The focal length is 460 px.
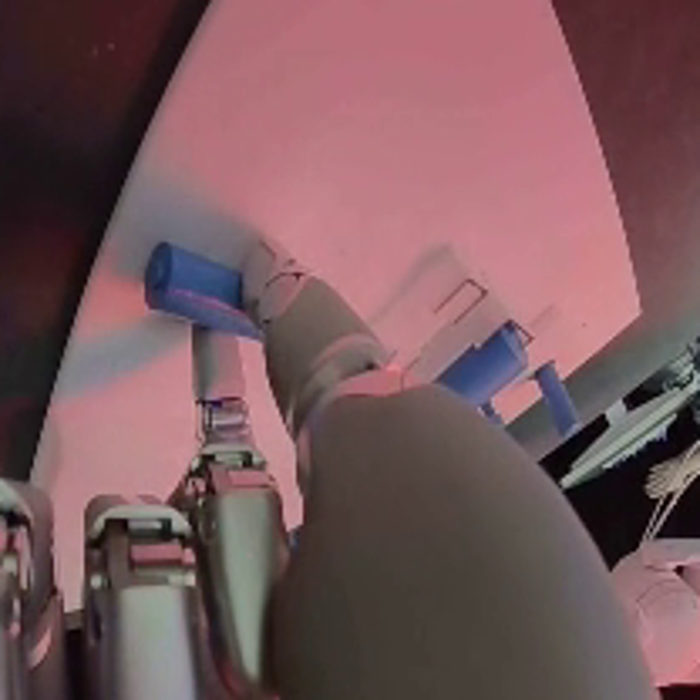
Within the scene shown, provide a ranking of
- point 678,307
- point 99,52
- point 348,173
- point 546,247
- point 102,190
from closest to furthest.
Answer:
point 99,52
point 102,190
point 348,173
point 546,247
point 678,307

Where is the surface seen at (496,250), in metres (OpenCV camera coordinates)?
(0.060, -0.034, 0.183)

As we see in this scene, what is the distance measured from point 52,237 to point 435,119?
0.102 meters

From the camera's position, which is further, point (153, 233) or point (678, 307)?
point (678, 307)

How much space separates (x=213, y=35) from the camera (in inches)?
3.19

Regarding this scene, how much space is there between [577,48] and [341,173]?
82mm

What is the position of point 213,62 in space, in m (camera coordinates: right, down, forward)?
(-0.027, -0.048, 0.085)

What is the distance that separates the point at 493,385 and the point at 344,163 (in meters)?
0.113

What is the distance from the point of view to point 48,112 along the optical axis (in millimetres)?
77

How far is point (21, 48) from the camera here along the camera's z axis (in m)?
0.066

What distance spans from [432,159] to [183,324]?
0.085 meters

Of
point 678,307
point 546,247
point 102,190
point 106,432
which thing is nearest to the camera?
point 102,190

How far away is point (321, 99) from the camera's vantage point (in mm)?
103

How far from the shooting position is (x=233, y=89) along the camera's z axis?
0.300ft

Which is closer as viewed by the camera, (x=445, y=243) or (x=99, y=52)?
(x=99, y=52)

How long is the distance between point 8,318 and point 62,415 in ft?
0.132

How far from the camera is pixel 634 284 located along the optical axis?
0.293m

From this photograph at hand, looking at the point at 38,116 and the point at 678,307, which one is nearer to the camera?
the point at 38,116

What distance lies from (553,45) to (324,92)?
7.1 cm

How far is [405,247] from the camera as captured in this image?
157 millimetres

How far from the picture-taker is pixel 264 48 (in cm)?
8.8

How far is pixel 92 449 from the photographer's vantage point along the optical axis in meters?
0.153

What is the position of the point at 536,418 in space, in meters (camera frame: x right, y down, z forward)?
(0.207, 0.056, 0.477)
